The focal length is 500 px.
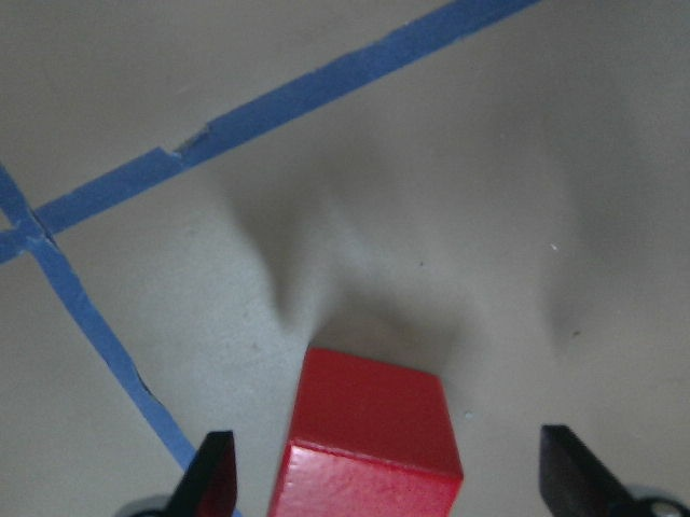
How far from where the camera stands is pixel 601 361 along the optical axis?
0.176 m

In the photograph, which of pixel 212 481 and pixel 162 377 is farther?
pixel 162 377

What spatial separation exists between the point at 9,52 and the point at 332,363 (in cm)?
13.7

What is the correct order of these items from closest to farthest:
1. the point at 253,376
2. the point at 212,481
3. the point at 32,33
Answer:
the point at 212,481 → the point at 32,33 → the point at 253,376

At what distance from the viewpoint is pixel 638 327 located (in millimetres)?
170

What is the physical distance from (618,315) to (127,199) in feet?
0.547

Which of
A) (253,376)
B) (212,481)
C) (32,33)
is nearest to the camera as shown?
(212,481)

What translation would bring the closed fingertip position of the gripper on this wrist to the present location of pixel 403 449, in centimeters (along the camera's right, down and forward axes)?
(0.4, -0.3, -1.8)

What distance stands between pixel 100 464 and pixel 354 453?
12.5 centimetres

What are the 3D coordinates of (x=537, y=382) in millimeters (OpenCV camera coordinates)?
(68, 45, 180)

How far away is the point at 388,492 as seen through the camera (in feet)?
0.456

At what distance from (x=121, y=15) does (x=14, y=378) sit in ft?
0.454

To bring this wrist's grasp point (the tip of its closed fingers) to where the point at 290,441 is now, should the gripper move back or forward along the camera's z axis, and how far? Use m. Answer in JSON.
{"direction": "back", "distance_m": 0.023}

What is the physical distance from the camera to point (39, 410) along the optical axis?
0.194 metres

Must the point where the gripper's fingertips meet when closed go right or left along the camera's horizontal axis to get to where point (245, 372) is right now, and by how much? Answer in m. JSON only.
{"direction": "left", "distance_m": 0.049}

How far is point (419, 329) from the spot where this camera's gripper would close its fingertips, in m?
0.038

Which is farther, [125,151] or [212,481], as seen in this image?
[125,151]

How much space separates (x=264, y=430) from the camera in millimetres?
193

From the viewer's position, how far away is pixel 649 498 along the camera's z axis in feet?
0.347

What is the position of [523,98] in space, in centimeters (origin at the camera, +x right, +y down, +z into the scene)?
(5.1, -4.6, 14.5)

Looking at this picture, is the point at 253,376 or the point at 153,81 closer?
the point at 153,81

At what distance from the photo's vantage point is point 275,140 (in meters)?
0.153

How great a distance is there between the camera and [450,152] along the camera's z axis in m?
0.152

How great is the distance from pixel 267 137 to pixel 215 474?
3.74 inches

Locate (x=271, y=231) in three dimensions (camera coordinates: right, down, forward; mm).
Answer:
(-25, -9, 163)

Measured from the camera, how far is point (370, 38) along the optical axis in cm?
14.1

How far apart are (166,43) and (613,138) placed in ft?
0.438
